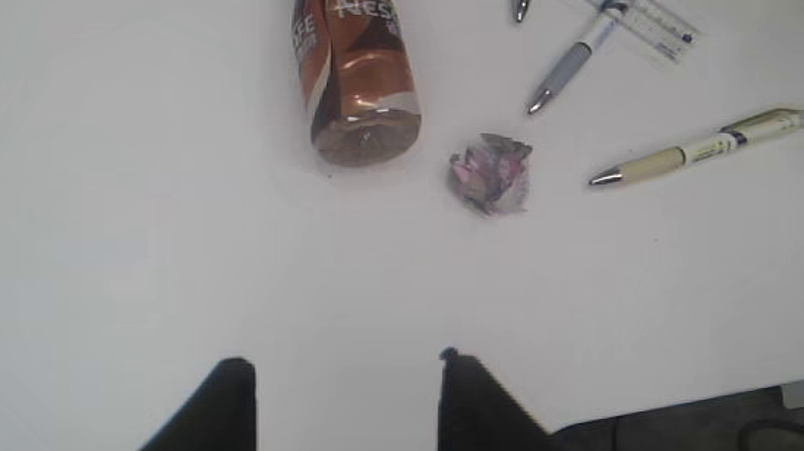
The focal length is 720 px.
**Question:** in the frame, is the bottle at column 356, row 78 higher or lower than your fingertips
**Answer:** Higher.

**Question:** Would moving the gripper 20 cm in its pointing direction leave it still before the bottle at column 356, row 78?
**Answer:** Yes.

